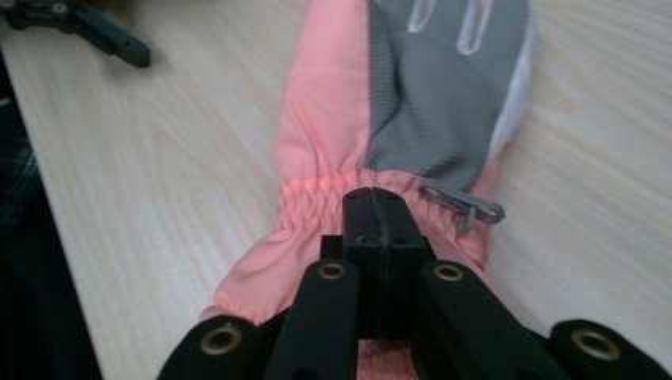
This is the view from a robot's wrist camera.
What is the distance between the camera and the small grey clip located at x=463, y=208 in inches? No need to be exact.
5 inches
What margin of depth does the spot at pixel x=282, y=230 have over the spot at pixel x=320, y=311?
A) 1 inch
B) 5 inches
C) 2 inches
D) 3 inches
D
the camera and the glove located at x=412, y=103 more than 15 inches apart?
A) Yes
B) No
B
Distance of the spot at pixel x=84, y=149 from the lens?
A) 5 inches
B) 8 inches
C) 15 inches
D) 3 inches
B
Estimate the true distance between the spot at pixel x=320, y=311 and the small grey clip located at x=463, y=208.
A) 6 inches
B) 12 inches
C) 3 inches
C
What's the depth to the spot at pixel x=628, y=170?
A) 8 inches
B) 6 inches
B
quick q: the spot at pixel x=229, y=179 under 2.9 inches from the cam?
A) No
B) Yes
A
